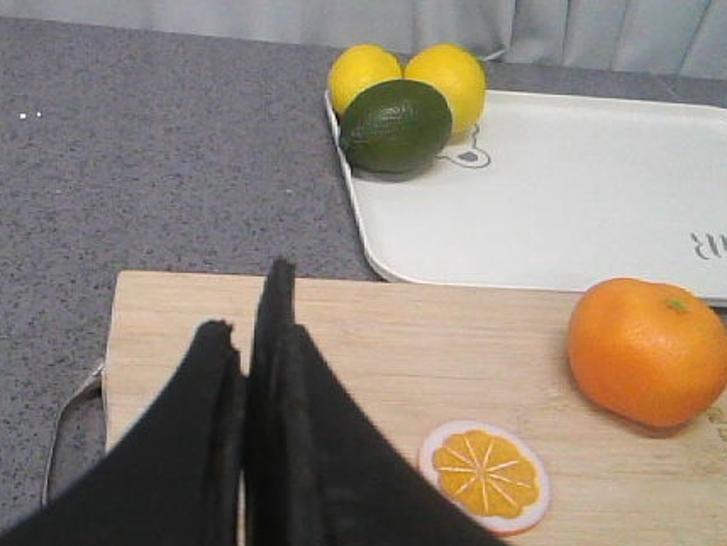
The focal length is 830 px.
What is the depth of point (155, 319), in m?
0.433
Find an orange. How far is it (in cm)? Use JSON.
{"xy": [649, 348], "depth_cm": 38.9}
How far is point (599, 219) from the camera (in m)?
0.582
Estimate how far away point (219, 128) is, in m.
0.639
